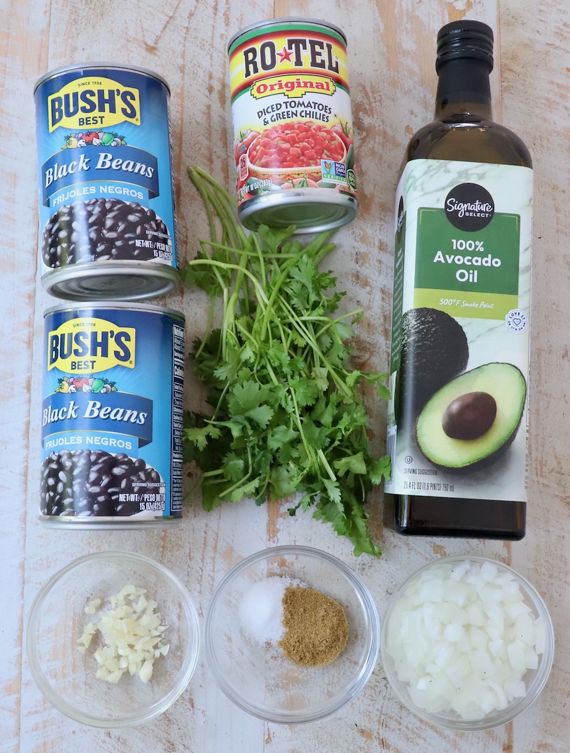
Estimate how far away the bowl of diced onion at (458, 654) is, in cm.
35.7
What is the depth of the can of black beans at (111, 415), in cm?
32.2
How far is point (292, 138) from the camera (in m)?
0.340
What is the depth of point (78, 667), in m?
0.379
